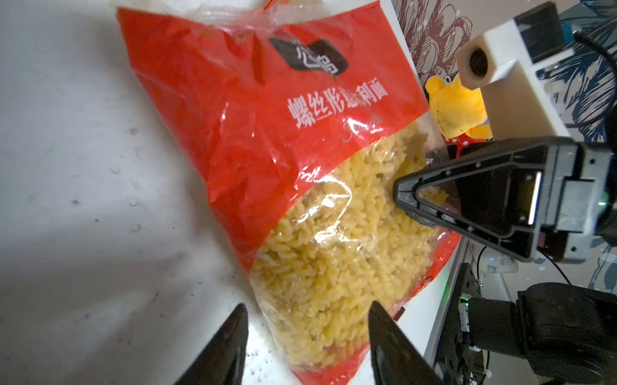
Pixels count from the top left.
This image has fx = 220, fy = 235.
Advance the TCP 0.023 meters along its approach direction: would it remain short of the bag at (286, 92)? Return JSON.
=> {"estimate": true}
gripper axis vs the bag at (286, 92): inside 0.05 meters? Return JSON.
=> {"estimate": false}
